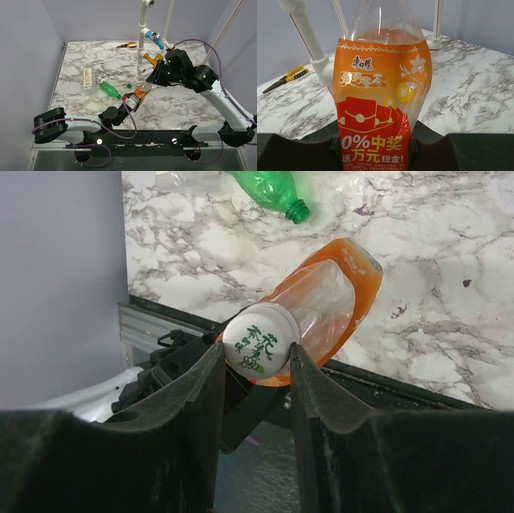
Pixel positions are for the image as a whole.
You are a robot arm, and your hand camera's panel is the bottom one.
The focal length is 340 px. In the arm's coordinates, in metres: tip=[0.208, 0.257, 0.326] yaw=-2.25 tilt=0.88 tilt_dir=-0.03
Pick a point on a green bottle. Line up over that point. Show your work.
Green bottle: at (259, 174)
Going straight down, the gripper lands at: (261, 353)
Gap right in the image ≈ -0.199 m
Gap up in the image ≈ 0.131 m
Image right, in the arm's axes = (cos(yaw), sin(yaw)) = (cos(-2.25), sin(-2.25)) = (-0.628, -0.778)
Image up, in the arm's axes = (-sin(yaw), cos(yaw)) = (0.778, -0.628)
Move = gap right × image right + gap up × image up = -0.199 × (-0.628, -0.778) + 0.131 × (0.778, -0.628) = (0.227, 0.073) m
Target = tip + move = (0.208, 0.257) + (0.227, 0.073) = (0.435, 0.330) m
Length of the move = √(0.227² + 0.073²) = 0.238 m
Already lined up (within 0.02 m)? 0.238 ≥ 0.02, so no
